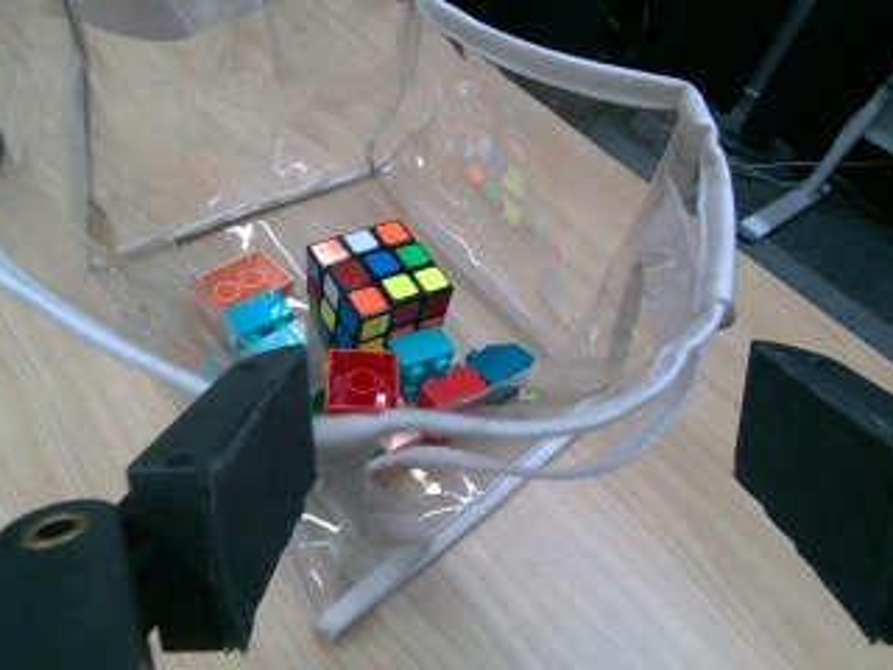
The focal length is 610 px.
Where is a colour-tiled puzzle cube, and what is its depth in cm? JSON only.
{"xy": [378, 286], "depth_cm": 30.1}
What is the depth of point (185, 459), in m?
0.06
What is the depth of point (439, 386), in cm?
30.2
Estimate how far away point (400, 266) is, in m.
0.32
